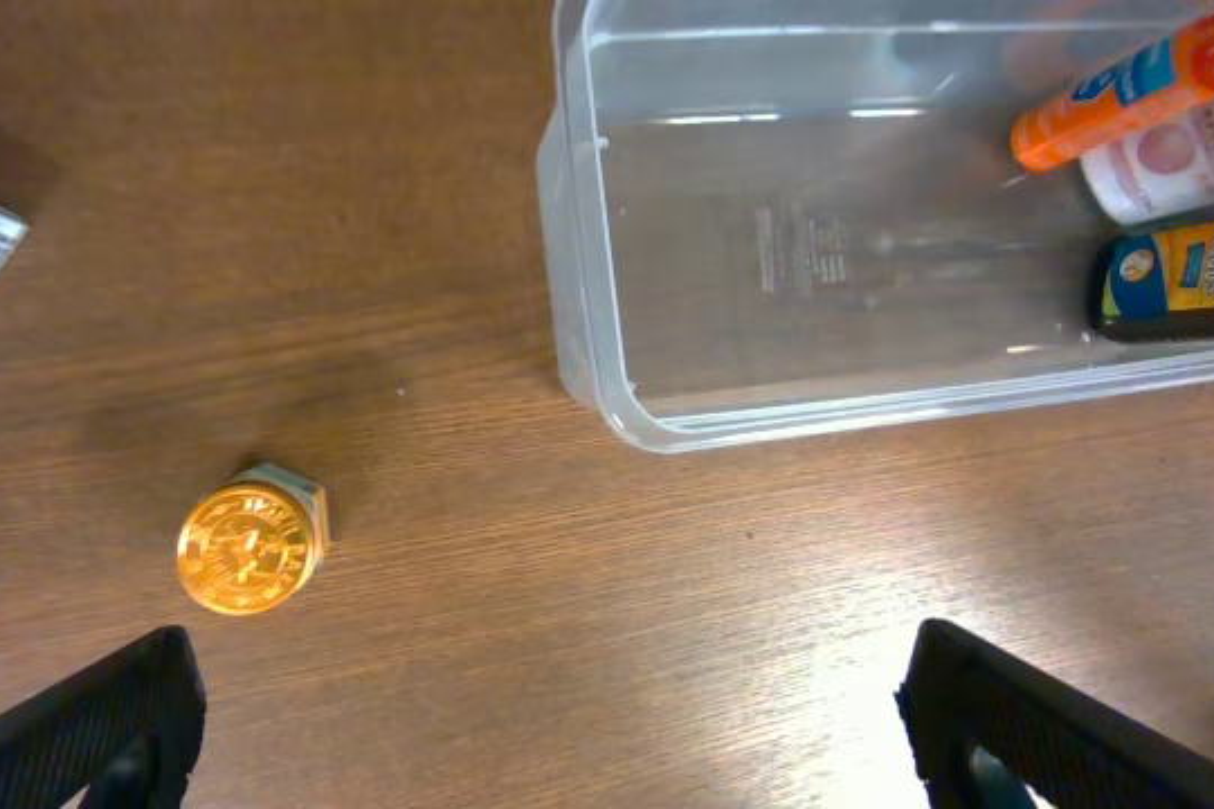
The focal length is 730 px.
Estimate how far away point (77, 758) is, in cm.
7.1
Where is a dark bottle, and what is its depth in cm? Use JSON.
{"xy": [1183, 279], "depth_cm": 29.4}
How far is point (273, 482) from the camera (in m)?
0.227
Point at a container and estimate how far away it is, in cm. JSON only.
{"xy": [819, 266], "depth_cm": 30.9}
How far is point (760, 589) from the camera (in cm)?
30.5
